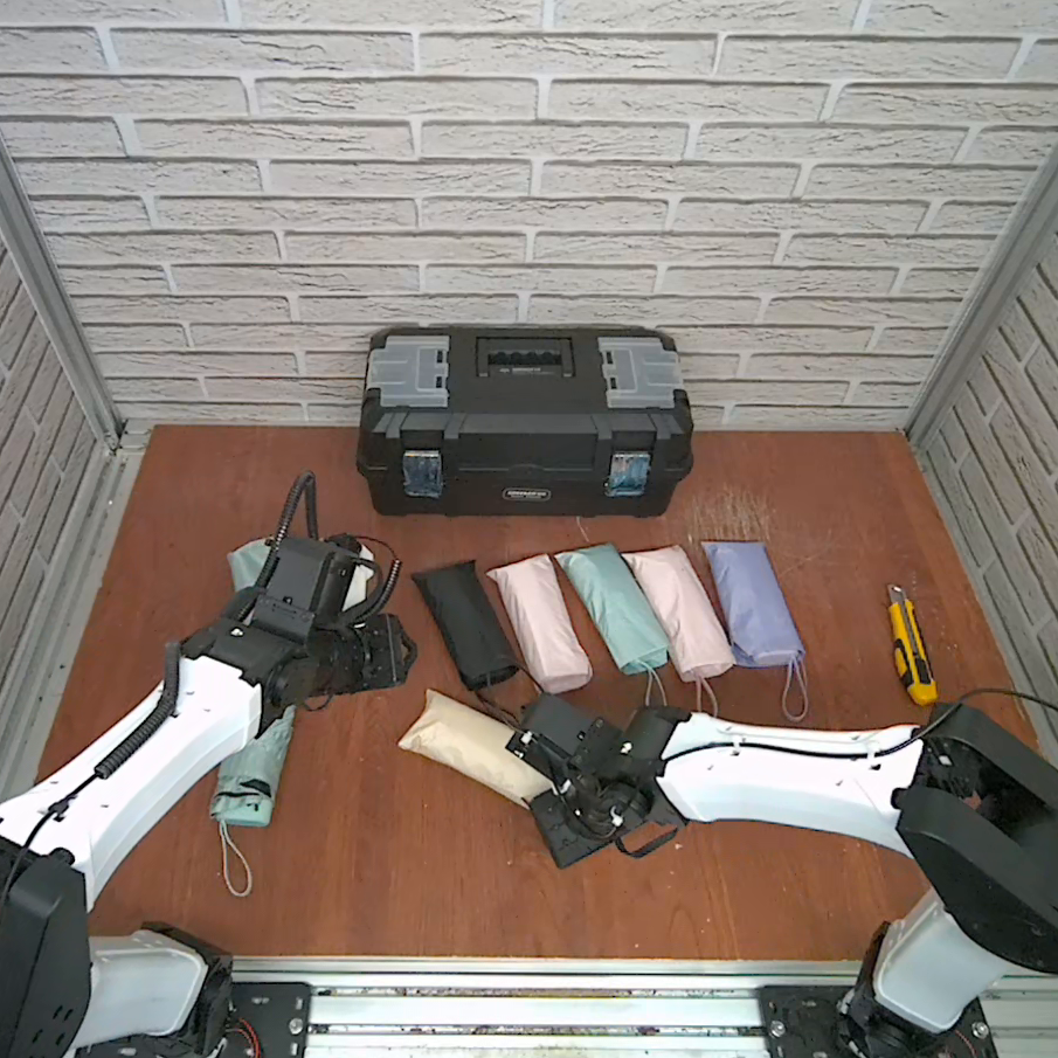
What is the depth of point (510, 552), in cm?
109.6
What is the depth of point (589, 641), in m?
1.009
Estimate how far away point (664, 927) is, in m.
0.816
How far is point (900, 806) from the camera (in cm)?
47.5
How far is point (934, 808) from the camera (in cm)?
46.0
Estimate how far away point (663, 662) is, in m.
0.988
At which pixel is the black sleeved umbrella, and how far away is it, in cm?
(460, 602), 101.8 cm
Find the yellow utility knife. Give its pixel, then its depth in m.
(912, 657), 0.983 m
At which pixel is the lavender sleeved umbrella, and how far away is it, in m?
(761, 628), 0.994 m
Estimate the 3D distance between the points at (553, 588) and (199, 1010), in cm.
56.1
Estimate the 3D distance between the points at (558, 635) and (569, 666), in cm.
4.1
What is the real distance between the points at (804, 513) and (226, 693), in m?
0.849
